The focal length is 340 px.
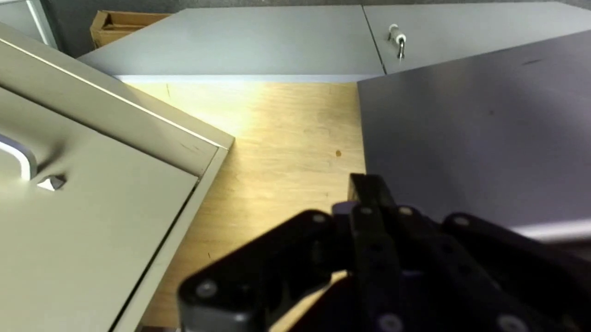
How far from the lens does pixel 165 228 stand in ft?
1.166

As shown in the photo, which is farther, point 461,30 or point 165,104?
point 461,30

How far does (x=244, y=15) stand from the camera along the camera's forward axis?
3.371 ft

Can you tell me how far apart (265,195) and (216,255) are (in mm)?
192

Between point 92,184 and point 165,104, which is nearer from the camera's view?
point 92,184

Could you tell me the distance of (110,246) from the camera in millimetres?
318

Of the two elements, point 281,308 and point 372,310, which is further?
point 281,308

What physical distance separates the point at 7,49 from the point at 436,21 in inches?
32.84

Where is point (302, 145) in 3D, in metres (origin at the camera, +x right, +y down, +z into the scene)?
(0.007, -0.034, 0.526)

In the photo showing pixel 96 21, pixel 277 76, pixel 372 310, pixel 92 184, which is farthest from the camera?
pixel 96 21

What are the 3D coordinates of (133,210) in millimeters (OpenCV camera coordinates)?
(-171, 45, 352)

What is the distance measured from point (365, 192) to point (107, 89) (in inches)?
17.66

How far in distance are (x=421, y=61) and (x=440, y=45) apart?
11.1cm

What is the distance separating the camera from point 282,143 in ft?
1.734

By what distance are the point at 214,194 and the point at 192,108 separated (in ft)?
0.545

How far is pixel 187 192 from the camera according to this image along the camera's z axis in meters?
0.403

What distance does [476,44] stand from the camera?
2.117 feet

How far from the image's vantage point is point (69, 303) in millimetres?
276

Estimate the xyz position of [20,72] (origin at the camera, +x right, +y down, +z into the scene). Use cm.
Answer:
(-33.4, -11.5, 40.9)

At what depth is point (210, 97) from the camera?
49.9cm

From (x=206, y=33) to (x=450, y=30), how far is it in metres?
0.567

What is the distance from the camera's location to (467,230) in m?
0.115

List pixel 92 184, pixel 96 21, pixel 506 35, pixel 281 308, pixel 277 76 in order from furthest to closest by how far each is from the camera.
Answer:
pixel 96 21
pixel 506 35
pixel 277 76
pixel 92 184
pixel 281 308
